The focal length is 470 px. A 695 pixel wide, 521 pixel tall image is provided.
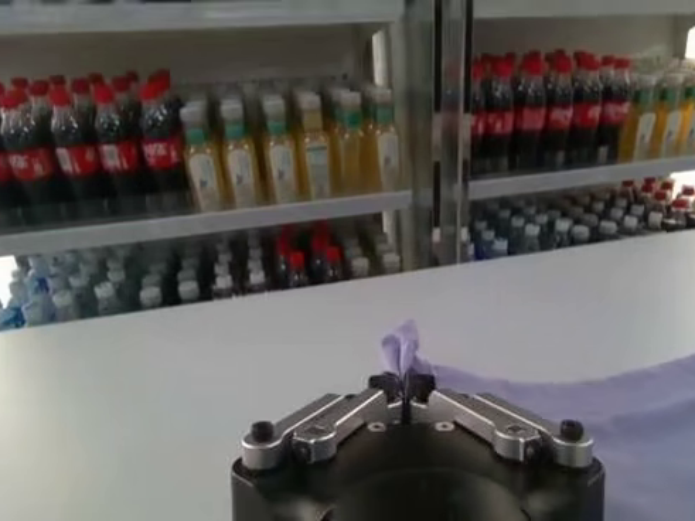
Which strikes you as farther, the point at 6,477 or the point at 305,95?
the point at 305,95

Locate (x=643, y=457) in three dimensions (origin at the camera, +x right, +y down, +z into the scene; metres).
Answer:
(0.156, 0.104, 0.234)

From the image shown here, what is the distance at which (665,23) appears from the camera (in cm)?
131.9

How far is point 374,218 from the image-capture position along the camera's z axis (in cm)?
121.2

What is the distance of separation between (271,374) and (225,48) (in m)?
1.005

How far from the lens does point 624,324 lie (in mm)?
343

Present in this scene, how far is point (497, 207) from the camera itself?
121.4 cm

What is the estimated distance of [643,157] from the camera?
1064mm

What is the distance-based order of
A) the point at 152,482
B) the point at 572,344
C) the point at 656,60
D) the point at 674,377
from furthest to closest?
the point at 656,60 > the point at 572,344 > the point at 674,377 > the point at 152,482

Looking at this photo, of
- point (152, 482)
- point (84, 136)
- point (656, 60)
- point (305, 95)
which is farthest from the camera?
point (656, 60)

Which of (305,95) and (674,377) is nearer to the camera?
(674,377)

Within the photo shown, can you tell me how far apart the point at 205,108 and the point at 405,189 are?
1.352ft

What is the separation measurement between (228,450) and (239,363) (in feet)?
0.265

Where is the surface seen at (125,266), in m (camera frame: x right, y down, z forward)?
(-0.481, 0.014, 1.037)

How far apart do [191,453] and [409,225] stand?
81.3cm

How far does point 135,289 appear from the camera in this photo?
0.971 metres

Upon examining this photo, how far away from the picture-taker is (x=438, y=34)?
77.2cm

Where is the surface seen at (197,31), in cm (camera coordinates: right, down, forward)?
(-34.0, -51.9, 108.4)

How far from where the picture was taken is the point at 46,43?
104.4 cm

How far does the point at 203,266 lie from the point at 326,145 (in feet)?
1.325

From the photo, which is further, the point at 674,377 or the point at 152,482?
the point at 674,377

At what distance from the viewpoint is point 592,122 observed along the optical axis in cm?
100.3

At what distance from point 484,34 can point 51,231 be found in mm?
1093
